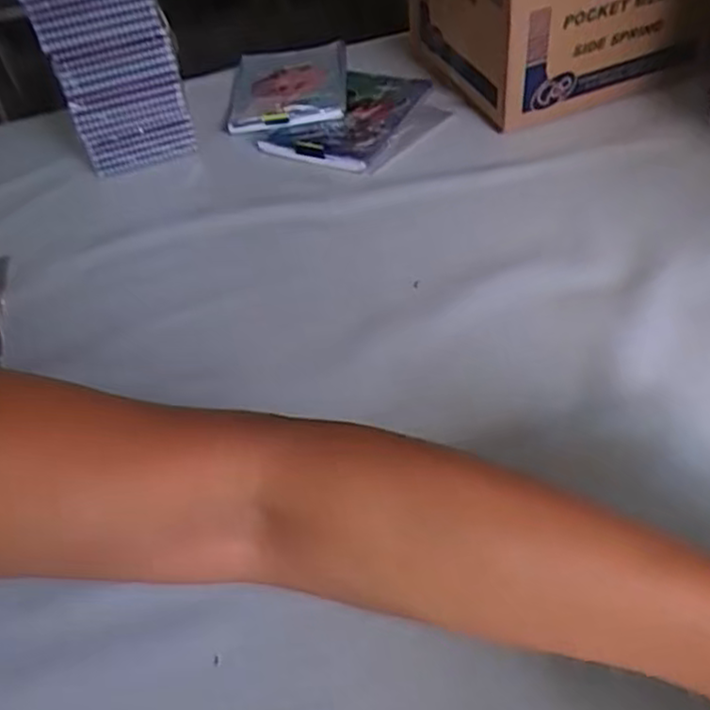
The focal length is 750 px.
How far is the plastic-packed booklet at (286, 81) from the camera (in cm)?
103.4
